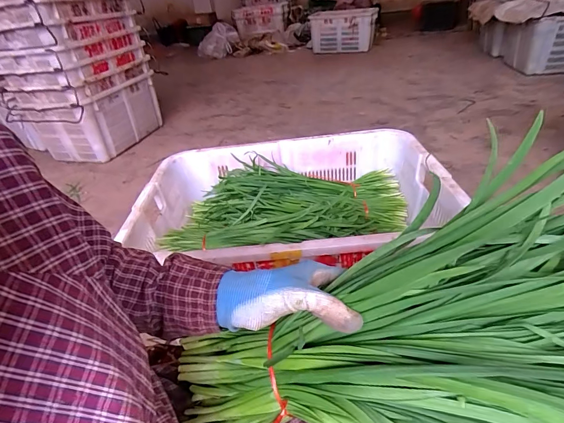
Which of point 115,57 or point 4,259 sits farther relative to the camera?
point 115,57

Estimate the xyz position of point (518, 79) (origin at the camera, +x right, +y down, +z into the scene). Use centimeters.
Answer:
(140.6, -78.2, 201.2)

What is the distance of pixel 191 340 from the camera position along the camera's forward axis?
362 millimetres

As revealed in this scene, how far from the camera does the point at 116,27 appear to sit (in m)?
1.421

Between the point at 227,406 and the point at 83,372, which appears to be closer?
the point at 83,372

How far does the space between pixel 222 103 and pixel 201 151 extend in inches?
49.18

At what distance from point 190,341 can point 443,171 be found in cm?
58.9

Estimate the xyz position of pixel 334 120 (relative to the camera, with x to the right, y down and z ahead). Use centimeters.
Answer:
(27.8, -48.6, 180.7)

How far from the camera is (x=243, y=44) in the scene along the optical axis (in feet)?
8.615

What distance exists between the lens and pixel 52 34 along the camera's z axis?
1.229m

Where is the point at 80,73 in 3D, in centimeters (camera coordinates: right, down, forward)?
(-80.3, -54.7, 134.8)

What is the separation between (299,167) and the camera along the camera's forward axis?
0.936m

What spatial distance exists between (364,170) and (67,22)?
3.996 feet

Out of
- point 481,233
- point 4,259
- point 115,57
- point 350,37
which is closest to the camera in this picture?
point 4,259

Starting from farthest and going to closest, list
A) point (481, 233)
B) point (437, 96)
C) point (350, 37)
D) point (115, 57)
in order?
point (350, 37) > point (437, 96) > point (115, 57) > point (481, 233)

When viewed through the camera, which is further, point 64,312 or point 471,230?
point 471,230

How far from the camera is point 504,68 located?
225.7 cm

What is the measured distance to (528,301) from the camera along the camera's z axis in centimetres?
24.3

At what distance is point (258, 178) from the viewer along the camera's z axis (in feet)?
2.840

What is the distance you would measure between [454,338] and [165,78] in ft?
8.137

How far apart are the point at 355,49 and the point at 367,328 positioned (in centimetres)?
274.9

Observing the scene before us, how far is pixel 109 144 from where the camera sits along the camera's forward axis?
1.573 meters

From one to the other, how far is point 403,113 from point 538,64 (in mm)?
1205
